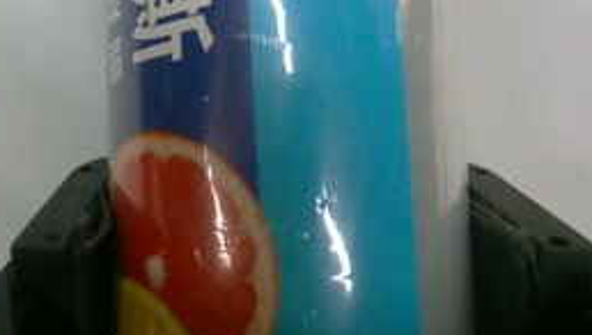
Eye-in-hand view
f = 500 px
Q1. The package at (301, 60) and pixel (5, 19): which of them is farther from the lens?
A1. pixel (5, 19)

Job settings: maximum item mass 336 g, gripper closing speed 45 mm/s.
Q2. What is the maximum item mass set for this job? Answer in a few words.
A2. 336 g

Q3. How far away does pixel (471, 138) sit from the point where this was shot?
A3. 5.1 in

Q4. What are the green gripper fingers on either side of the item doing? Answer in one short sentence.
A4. The gripper fingers are black, not green, and they appear to be holding the item between them.

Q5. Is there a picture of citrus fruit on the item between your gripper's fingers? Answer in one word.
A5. Yes

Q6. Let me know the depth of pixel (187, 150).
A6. 2.2 in

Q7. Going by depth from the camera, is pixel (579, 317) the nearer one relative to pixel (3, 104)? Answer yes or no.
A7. yes

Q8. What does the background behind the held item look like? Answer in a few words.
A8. A plain, pale grey-white surface

